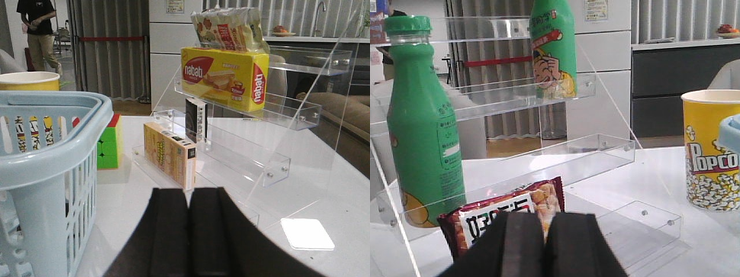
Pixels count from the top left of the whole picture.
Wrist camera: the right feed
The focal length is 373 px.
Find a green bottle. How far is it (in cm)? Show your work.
Location: (424, 133)
Edges: (388, 126), (455, 114)
Span in the image = sqrt((455 - 388)^2 + (126 - 114)^2) = 68 px
Physical span ≈ 6.3 cm
Distance = focal length * physical span / span in the image = 373 * 6.3 / 68 = 34.6 cm
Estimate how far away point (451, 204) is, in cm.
37.8
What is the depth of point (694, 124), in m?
0.569
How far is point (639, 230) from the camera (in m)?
0.550
